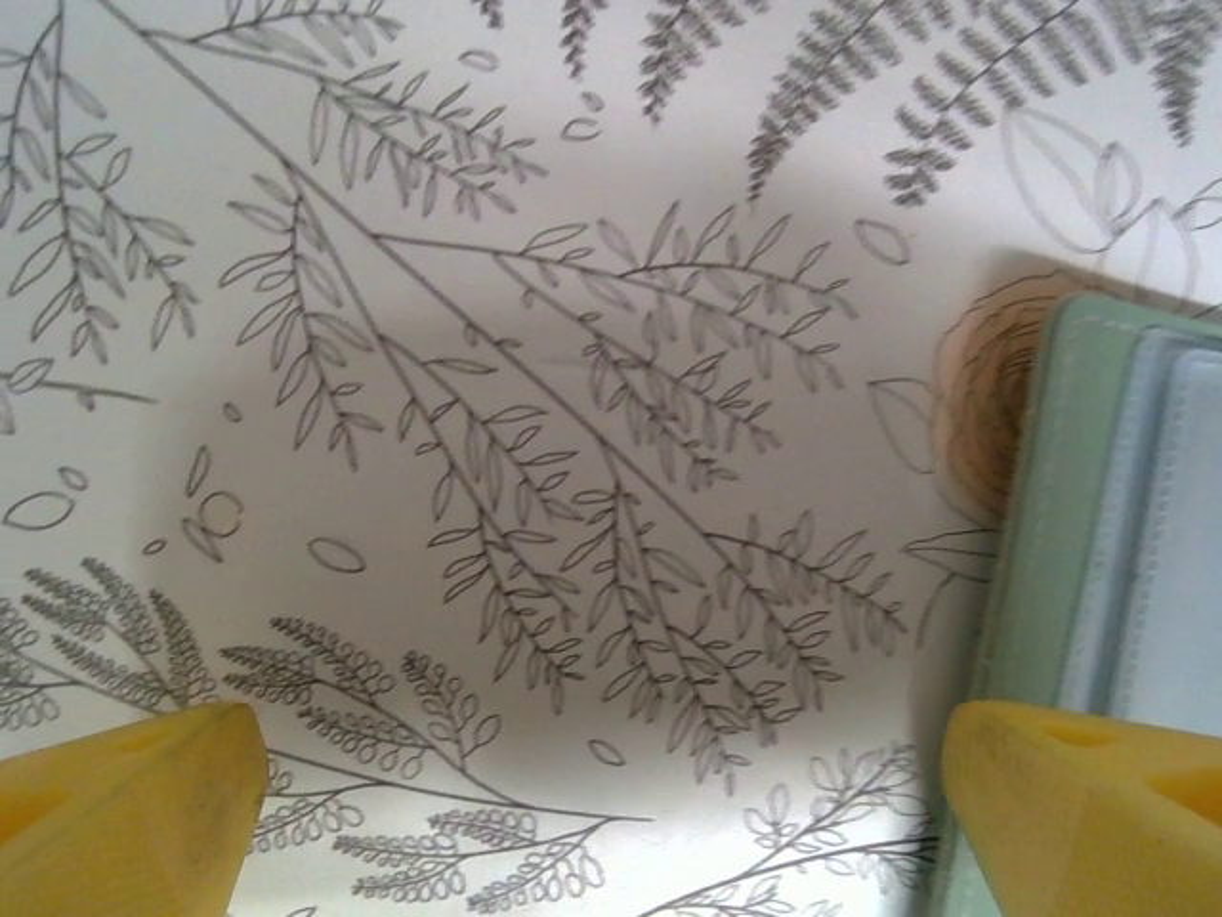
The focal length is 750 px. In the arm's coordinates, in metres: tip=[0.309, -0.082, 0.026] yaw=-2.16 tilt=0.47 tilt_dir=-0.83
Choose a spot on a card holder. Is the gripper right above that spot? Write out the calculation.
Card holder: pixel (1116, 554)
Going straight down, the gripper lands at: (620, 699)
Gap right in the picture ≈ 0.074 m
Gap up in the picture ≈ 0.019 m
Picture right, in the arm's axes = (cos(yaw), sin(yaw)) = (cos(-2.16), sin(-2.16)) = (-0.556, -0.831)
Picture up, in the arm's axes = (-sin(yaw), cos(yaw)) = (0.831, -0.556)
Move = gap right × picture right + gap up × picture up = 0.074 × (-0.556, -0.831) + 0.019 × (0.831, -0.556) = (-0.025, -0.072) m
Goal = tip + move = (0.309, -0.082) + (-0.025, -0.072) = (0.284, -0.154) m
Distance to move = √((-0.025)² + (-0.072)²) = 0.076 m
Lined up (within 0.02 m)? 0.076 ≥ 0.02, so no
